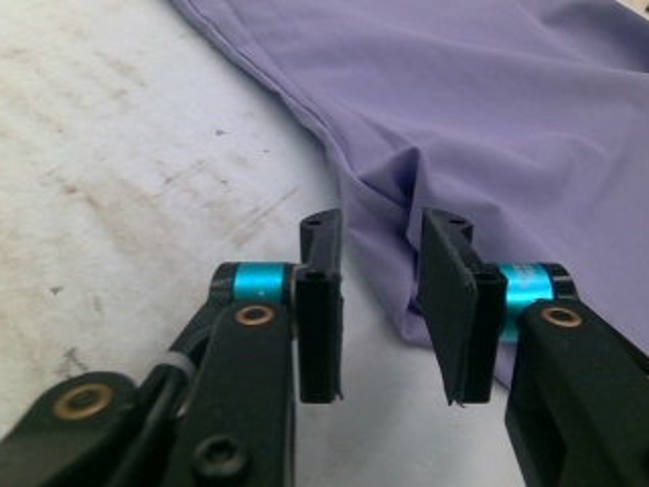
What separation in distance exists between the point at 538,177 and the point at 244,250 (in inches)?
4.44

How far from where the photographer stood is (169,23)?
6.89 inches

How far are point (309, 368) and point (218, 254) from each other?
0.055 metres

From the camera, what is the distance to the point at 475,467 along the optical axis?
0.107m

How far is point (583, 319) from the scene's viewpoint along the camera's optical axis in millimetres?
69

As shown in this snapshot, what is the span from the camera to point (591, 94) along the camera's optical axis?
0.207 m

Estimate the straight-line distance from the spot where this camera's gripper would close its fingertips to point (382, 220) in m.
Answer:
0.022

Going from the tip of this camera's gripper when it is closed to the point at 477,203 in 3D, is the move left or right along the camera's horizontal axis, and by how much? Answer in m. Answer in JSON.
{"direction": "right", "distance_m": 0.036}

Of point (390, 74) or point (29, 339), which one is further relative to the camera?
point (390, 74)

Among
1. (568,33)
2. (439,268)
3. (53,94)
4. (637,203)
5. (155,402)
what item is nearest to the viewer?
(155,402)

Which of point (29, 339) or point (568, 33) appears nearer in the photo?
point (29, 339)

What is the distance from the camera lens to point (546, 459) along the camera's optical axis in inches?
2.64

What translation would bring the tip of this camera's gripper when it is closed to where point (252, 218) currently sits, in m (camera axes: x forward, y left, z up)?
(0.020, 0.036, 0.015)

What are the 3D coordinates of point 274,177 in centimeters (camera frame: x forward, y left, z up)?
(14.3, 1.6, 2.1)

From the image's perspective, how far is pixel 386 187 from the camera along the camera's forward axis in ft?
0.443

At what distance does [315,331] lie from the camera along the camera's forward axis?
77 mm

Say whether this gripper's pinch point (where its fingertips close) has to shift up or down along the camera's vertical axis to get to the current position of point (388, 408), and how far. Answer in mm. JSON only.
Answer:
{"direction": "down", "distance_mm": 34}

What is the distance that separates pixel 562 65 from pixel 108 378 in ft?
0.764

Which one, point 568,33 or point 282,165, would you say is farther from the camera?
point 568,33

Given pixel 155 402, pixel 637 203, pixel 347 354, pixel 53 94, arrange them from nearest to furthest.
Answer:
pixel 155 402, pixel 347 354, pixel 53 94, pixel 637 203

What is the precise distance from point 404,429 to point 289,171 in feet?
0.280

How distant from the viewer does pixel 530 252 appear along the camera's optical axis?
0.462 feet

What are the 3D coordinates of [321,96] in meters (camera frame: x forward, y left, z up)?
(0.164, 0.001, 0.055)

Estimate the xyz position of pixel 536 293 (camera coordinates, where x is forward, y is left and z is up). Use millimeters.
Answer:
(78, -39, -9)

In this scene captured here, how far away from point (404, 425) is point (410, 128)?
0.339ft

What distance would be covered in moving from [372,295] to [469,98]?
0.114 metres

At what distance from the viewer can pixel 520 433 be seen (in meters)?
0.073
